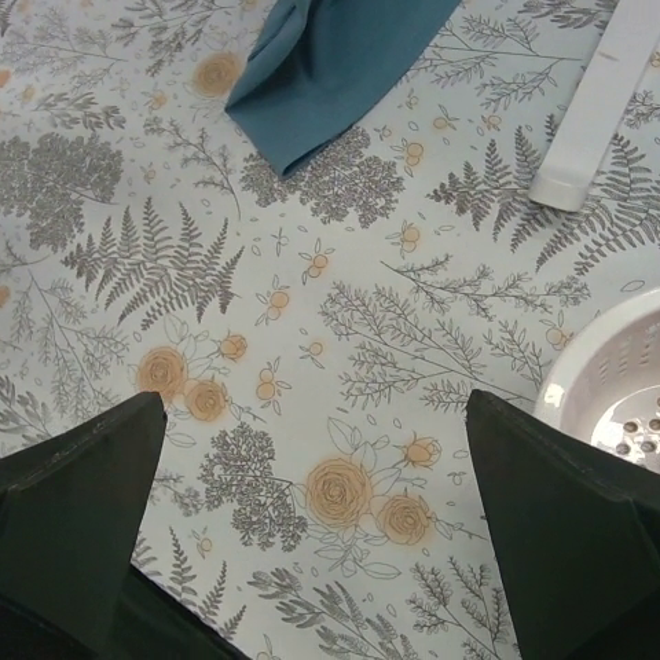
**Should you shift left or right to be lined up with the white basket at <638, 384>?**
For the white basket at <638, 384>, it's right.

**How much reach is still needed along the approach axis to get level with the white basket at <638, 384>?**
7.6 centimeters in the pointing direction.

